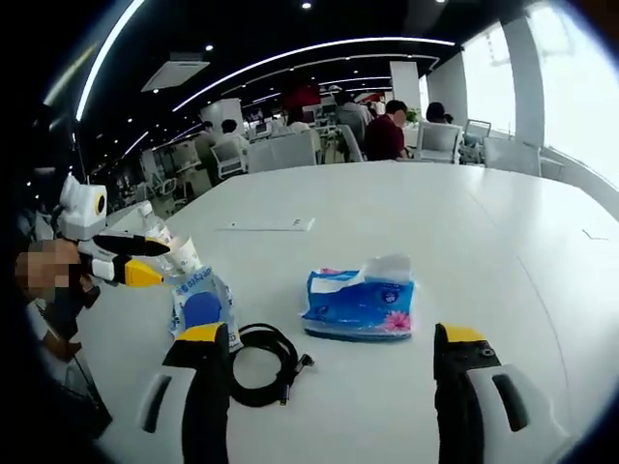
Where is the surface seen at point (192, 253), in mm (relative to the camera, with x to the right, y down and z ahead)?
(-272, 40, 354)

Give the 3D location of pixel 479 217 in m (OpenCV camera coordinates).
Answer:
(0.399, -0.045, 0.422)

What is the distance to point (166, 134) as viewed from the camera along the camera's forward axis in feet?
13.963

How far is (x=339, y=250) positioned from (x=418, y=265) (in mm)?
150

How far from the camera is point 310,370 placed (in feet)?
0.666

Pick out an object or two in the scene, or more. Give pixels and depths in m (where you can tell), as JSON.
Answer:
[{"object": "packet", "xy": [201, 304], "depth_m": 0.285}, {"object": "power strip", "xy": [266, 224], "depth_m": 0.531}, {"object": "tissue pack", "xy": [360, 302], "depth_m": 0.244}, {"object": "coiled cable", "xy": [261, 362]}]

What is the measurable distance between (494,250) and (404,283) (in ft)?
0.874

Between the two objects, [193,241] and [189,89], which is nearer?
[193,241]

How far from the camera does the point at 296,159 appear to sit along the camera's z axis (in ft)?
4.183

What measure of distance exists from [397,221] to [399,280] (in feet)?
0.823

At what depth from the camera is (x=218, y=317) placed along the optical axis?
0.849 ft

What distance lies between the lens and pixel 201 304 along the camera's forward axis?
286 millimetres

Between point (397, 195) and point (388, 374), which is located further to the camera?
point (397, 195)

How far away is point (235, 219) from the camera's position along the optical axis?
0.593 m

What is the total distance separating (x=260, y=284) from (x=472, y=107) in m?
4.528

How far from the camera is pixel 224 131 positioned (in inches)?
120.59

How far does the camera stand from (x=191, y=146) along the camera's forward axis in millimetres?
4063

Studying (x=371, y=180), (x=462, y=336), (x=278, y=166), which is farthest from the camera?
(x=278, y=166)
